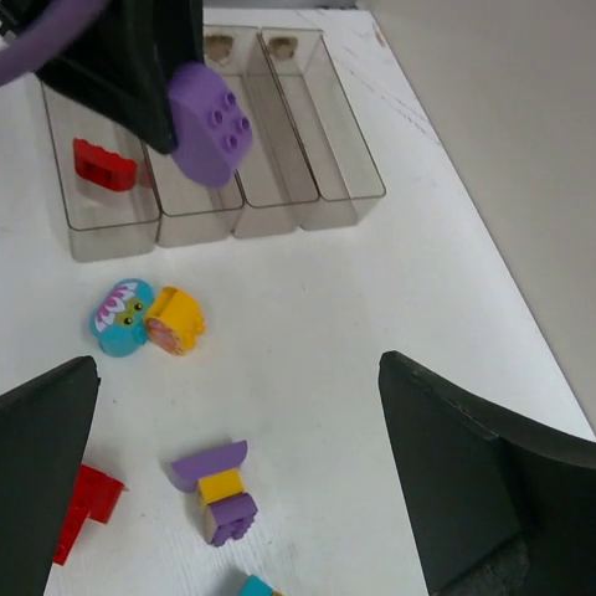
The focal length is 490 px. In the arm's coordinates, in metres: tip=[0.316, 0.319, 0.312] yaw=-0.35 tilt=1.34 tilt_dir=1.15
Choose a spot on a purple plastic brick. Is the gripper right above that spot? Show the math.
Purple plastic brick: pixel (211, 127)
Going straight down, the gripper lands at: (143, 475)
Error right in the picture: about 0.001 m
Error up in the picture: about 0.158 m
Picture right, in the arm's axes = (cos(yaw), sin(yaw)) = (cos(-0.35), sin(-0.35)) = (0.939, -0.343)
Picture up, in the arm's axes = (-sin(yaw), cos(yaw)) = (0.343, 0.939)
Move = error right * picture right + error up * picture up = 0.001 * (0.939, -0.343) + 0.158 * (0.343, 0.939) = (0.055, 0.148) m
Target = tip + move = (0.316, 0.319) + (0.055, 0.148) = (0.371, 0.467) m
Length of the move = sqrt(0.055^2 + 0.148^2) = 0.158 m
Lined up (within 0.02 m)? 0.158 >= 0.02, so no
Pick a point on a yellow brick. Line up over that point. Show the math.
Yellow brick: pixel (222, 484)
Going straight down, the gripper lands at: (143, 475)
Error right in the picture: about 0.057 m
Error up in the picture: about -0.009 m
Picture right, in the arm's axes = (cos(yaw), sin(yaw)) = (cos(-0.35), sin(-0.35)) = (0.939, -0.343)
Picture up, in the arm's axes = (-sin(yaw), cos(yaw)) = (0.343, 0.939)
Move = error right * picture right + error up * picture up = 0.057 * (0.939, -0.343) + (-0.009) * (0.343, 0.939) = (0.050, -0.028) m
Target = tip + move = (0.316, 0.319) + (0.050, -0.028) = (0.366, 0.291) m
Length of the move = sqrt(0.050^2 + (-0.028)^2) = 0.057 m
Lined up to begin with (within 0.02 m)? 0.057 >= 0.02, so no
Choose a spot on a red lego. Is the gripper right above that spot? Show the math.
Red lego: pixel (98, 167)
Going straight down, the gripper lands at: (143, 475)
Error right in the picture: about -0.070 m
Error up in the picture: about 0.268 m
Picture right, in the arm's axes = (cos(yaw), sin(yaw)) = (cos(-0.35), sin(-0.35)) = (0.939, -0.343)
Picture up, in the arm's axes = (-sin(yaw), cos(yaw)) = (0.343, 0.939)
Move = error right * picture right + error up * picture up = -0.070 * (0.939, -0.343) + 0.268 * (0.343, 0.939) = (0.026, 0.276) m
Target = tip + move = (0.316, 0.319) + (0.026, 0.276) = (0.342, 0.595) m
Length of the move = sqrt(0.026^2 + 0.276^2) = 0.277 m
Lined up (within 0.02 m)? 0.277 >= 0.02, so no
